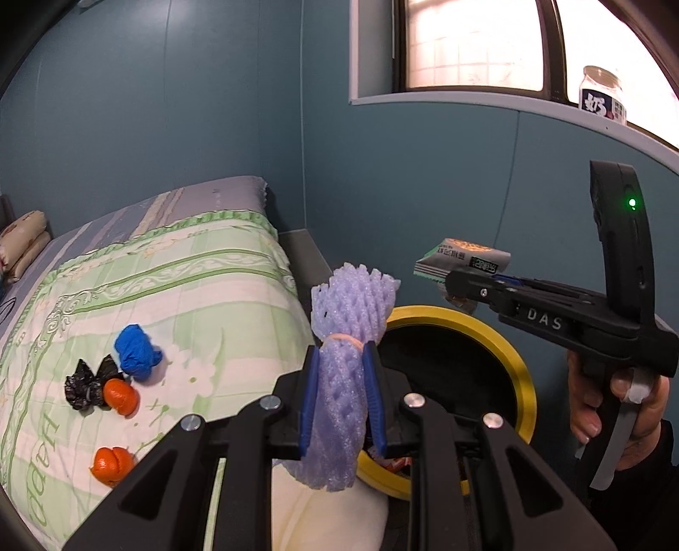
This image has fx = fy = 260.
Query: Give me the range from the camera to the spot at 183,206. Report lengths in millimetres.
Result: Measured from the camera, the spot at 183,206 is 1013mm away.
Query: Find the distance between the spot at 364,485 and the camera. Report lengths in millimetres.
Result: The image puts the spot at 364,485 at a depth of 223mm.
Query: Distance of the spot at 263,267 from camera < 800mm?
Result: yes
